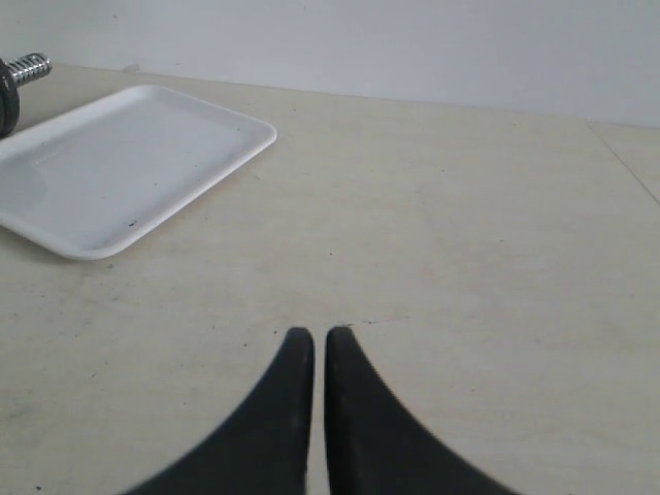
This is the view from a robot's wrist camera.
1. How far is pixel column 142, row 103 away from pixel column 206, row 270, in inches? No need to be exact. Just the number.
12
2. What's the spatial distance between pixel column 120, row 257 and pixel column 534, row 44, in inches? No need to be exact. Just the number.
21
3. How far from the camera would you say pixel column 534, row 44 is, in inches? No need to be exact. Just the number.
25
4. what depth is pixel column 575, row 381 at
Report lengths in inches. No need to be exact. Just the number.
13
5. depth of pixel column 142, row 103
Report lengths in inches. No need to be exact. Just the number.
23
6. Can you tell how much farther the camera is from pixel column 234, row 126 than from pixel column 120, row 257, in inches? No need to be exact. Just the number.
7
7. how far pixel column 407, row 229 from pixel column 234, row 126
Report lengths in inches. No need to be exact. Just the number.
9
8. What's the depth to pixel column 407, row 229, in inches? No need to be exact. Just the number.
17
